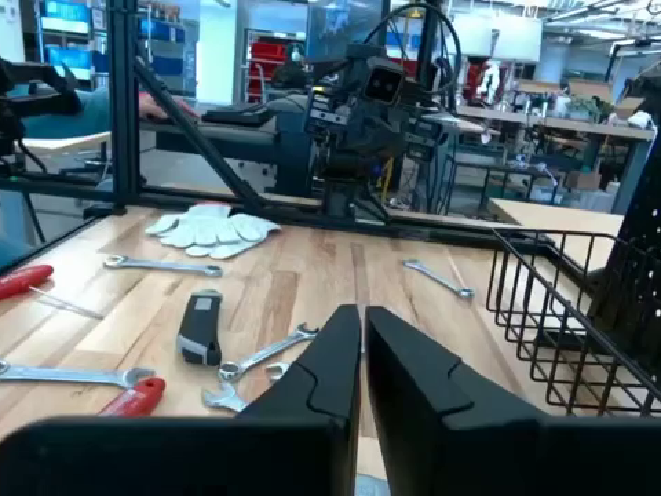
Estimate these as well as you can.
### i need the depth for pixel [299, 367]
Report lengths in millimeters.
72

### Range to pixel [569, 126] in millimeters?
2698

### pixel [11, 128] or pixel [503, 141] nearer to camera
pixel [11, 128]

